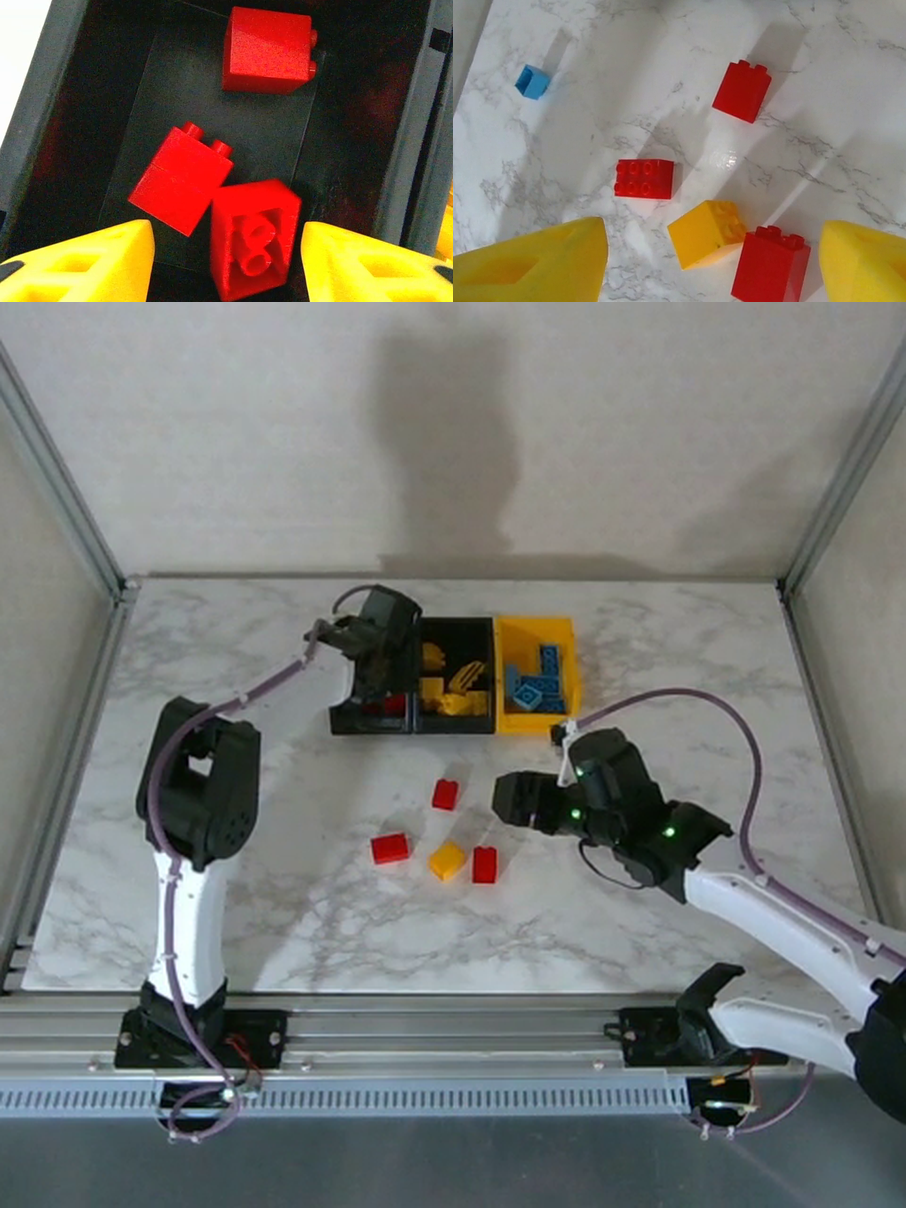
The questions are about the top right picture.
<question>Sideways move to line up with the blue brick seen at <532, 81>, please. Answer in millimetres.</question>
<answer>Left 217 millimetres.</answer>
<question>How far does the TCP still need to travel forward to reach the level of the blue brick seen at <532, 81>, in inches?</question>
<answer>About 12.4 inches.</answer>
